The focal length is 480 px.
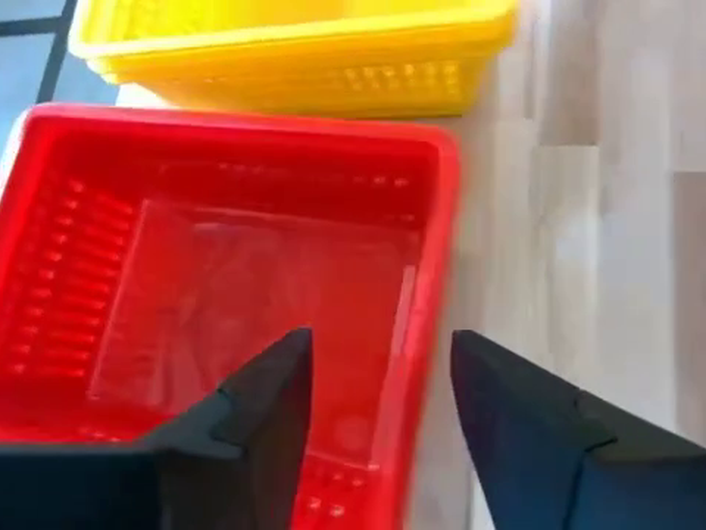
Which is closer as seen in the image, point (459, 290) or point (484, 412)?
point (484, 412)

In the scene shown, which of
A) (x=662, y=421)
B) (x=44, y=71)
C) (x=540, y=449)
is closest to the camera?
(x=540, y=449)

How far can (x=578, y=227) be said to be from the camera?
0.328 meters

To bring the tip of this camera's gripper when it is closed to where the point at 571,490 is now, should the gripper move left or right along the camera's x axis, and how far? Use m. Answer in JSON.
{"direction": "right", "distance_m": 0.019}

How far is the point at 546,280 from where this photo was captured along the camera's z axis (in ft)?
1.064

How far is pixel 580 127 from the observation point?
1.131 ft

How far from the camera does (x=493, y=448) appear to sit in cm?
8.4

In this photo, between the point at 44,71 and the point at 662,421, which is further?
the point at 44,71

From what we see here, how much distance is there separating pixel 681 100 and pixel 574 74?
7.4 centimetres

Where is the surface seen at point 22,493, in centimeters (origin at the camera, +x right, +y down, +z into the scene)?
(-2.4, 1.7, 3.4)

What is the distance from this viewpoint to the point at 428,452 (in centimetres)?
31.5

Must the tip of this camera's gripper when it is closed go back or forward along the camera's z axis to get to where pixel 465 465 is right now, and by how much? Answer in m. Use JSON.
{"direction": "forward", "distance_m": 0.198}

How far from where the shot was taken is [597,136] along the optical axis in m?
0.340

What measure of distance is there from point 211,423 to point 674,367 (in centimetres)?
31.9

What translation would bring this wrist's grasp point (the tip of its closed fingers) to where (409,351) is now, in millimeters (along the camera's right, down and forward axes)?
(7, 5, 27)

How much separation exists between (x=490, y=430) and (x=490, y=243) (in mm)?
269

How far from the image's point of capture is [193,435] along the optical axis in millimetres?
60

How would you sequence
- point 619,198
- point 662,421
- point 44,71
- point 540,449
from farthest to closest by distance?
point 44,71 → point 619,198 → point 662,421 → point 540,449

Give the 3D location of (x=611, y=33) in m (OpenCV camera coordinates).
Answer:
(0.193, -0.173, 0.356)

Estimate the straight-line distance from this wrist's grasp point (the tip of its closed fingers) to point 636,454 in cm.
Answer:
5.8

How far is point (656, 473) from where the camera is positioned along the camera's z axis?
4.7 cm

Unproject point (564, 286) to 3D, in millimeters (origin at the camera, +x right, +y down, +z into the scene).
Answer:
(142, 14, 321)

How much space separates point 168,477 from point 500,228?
33.0cm

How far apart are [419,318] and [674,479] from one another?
0.092 m

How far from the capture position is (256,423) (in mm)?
63

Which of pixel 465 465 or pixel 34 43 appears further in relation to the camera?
pixel 34 43

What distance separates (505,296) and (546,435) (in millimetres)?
273
